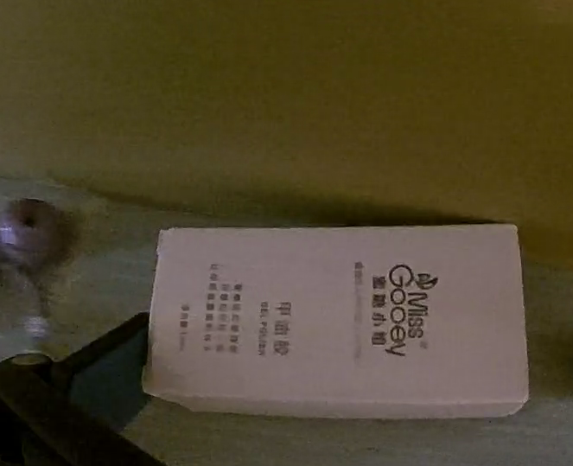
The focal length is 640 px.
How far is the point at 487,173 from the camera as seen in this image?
105mm

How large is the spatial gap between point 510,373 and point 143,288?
9.9 cm

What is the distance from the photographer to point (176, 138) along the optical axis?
12.0 centimetres

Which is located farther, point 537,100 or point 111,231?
point 111,231

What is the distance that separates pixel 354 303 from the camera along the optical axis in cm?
11.4

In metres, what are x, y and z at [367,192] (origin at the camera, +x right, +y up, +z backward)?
(0.015, 0.008, -0.119)

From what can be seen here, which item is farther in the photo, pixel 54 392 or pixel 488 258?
pixel 488 258

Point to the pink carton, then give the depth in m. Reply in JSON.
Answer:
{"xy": [340, 324], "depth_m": 0.113}

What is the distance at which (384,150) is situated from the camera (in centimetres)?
10.5

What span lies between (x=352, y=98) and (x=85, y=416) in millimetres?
59

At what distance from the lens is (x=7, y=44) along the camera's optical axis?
0.10m

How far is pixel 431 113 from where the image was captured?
0.09 m

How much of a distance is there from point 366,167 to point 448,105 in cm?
2.7

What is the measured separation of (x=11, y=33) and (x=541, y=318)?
130mm

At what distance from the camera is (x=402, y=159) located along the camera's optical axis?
0.350ft

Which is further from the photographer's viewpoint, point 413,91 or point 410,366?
point 410,366

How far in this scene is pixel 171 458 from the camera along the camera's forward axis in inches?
5.84

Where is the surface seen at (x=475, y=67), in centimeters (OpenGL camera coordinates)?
(2.4, 2.1, -7.8)
